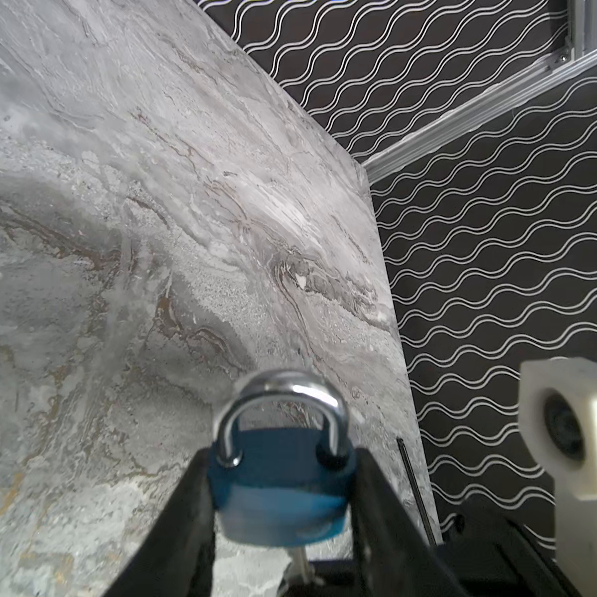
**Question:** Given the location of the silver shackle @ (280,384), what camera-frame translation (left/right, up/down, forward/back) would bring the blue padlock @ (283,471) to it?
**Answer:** 0.1 cm to the left, then 2.2 cm up, then 0.9 cm back.

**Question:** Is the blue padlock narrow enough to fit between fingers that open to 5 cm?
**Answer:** Yep.

